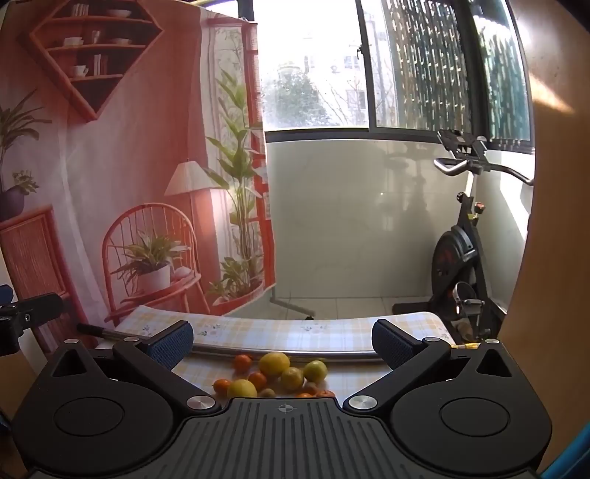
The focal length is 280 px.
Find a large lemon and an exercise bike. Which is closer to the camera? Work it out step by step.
Large lemon: pixel (273, 363), depth ≈ 51.9 cm
Exercise bike: pixel (470, 315), depth ≈ 77.1 cm
Depths: 51.9 < 77.1
Answer: large lemon
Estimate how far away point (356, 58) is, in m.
1.295
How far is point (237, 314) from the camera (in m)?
1.362
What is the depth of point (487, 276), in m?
0.914
